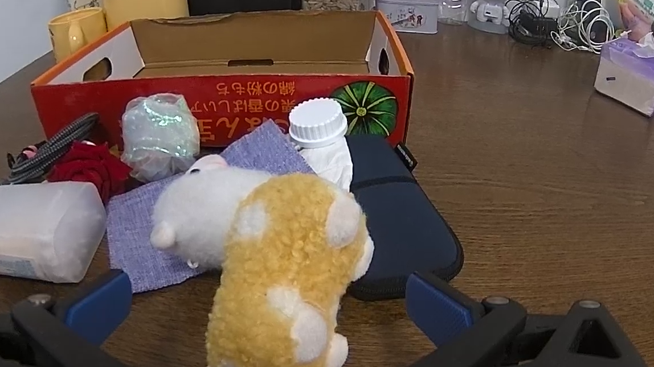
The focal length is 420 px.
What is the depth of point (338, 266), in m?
0.17
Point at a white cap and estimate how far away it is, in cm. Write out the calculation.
Pixel: (318, 123)
Endpoints: (289, 132), (343, 114)
Size in the image = √((343 − 289)² + (132 − 114)²) = 57 px
True size ≈ 3.8 cm
Depth = focal length × true size ÷ size in the image = 420 × 3.8 ÷ 57 = 28.0 cm
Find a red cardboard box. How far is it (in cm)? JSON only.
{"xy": [369, 77], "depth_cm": 30.4}
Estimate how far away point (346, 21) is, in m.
0.49
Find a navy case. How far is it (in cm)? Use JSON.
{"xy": [413, 239], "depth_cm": 21.8}
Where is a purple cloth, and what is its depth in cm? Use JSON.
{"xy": [264, 149], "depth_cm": 28.6}
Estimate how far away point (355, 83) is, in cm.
30.8
